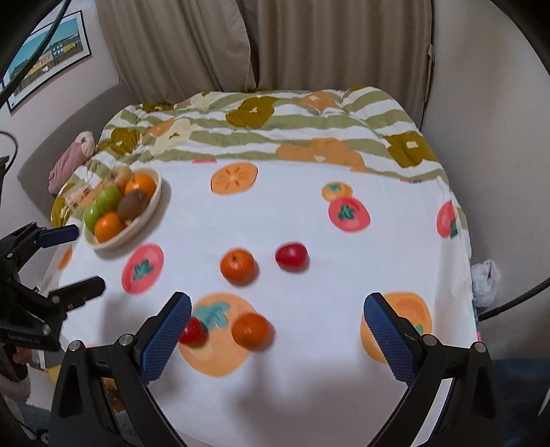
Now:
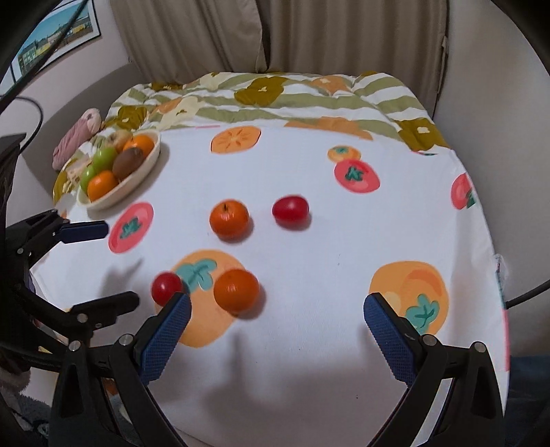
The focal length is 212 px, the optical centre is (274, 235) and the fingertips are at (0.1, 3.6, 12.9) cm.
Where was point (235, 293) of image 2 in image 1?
[251, 334]
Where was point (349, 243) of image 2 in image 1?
[344, 281]
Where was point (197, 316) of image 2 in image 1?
[217, 350]
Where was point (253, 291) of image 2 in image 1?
[265, 331]
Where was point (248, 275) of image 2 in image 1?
[260, 318]
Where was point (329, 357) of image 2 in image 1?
[332, 375]
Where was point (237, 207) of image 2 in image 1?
[244, 257]
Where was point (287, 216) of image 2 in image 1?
[289, 262]
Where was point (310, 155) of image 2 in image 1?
[305, 195]
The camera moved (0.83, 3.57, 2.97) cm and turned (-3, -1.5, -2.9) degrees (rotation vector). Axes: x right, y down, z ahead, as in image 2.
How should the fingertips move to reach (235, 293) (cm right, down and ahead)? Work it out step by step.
Match in image 1: (251, 334)
Lens distortion: too large to triangulate
Depth by eye ≈ 15.0 cm
Right of the camera ≈ -2.9 cm
Down from the camera ≈ 4.3 cm
Offset = (right, down, depth) − fingertips = (-2.9, 4.3, 15.0) − (0.1, 3.6, 12.9) = (-3.0, 0.7, 2.1) cm
Between the fingers? no
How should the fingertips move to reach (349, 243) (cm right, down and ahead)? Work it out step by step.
Match in image 1: (344, 281)
Lens distortion: too large to triangulate
Depth by eye ≈ 19.5 cm
Right of the camera ≈ 7.2 cm
Down from the camera ≈ 0.8 cm
Offset = (right, down, depth) − fingertips = (7.2, 0.8, 19.5) − (0.1, 3.6, 12.9) = (7.1, -2.8, 6.6) cm
Between the fingers? no
